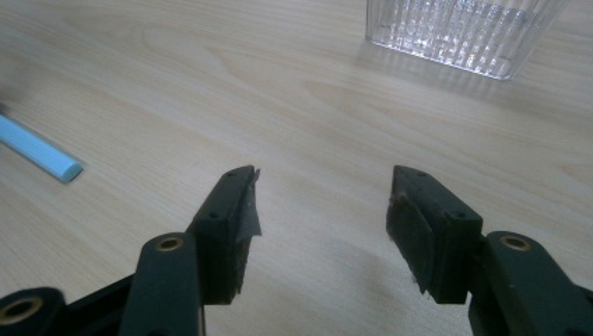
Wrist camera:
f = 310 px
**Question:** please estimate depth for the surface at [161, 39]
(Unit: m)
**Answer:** Approximately 0.243 metres.

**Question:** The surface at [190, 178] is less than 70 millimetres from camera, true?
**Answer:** no

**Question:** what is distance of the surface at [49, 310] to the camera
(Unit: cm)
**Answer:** 5.1 centimetres.

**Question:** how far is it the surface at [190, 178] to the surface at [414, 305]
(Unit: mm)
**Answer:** Somewhere around 126 millimetres.

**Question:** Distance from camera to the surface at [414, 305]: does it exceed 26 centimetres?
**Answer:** no

